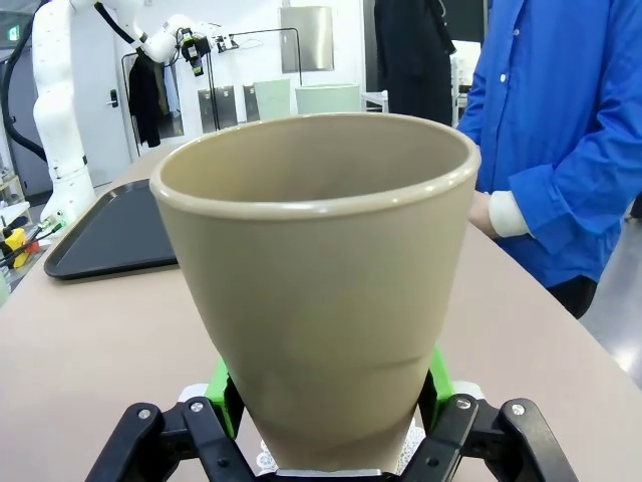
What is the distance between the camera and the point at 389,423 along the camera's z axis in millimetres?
100

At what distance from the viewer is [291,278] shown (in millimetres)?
62

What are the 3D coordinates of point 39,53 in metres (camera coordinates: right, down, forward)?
(-0.693, -0.477, 0.584)

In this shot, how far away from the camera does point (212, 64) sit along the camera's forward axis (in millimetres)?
3519

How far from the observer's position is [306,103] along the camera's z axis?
435 millimetres

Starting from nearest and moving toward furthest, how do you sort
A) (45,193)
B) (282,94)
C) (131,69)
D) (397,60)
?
(282,94), (397,60), (131,69), (45,193)

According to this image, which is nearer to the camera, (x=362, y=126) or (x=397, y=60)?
(x=362, y=126)

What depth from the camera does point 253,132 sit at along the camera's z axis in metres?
0.111

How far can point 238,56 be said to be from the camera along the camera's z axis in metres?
3.552

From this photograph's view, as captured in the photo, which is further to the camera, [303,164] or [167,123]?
[167,123]

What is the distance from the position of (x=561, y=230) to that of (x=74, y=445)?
1.914ft

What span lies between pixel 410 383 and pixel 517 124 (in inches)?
21.46

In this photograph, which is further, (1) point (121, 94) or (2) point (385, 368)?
(1) point (121, 94)

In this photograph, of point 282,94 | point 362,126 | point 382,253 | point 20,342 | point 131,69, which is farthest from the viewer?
point 131,69

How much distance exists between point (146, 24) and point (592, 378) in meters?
4.455

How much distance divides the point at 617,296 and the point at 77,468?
232.6cm

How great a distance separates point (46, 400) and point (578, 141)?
0.680 meters

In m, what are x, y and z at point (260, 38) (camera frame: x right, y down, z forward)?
(-0.728, -2.347, 3.518)

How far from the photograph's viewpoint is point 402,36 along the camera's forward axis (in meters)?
1.879

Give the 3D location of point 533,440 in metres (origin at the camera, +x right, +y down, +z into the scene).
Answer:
(0.052, 0.047, 0.072)

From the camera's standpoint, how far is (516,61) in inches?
18.77

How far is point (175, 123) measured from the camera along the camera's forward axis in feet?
12.085

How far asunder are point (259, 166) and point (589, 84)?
51.2 centimetres
